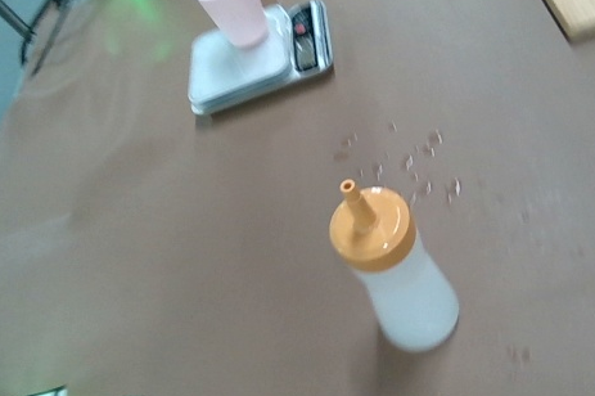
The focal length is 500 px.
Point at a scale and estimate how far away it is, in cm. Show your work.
Pixel: (228, 73)
Endpoints: (189, 78), (328, 28)
Apparent span = √((328 − 189)² + (78 − 28)²) = 148 px
True span ≈ 20.0 cm
Depth = focal length × true span / apparent span = 500 × 20.0 / 148 = 67.6 cm
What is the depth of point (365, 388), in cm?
42.4
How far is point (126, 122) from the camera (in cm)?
74.6
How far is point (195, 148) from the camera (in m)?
0.659
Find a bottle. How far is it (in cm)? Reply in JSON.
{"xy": [373, 233], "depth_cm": 30.4}
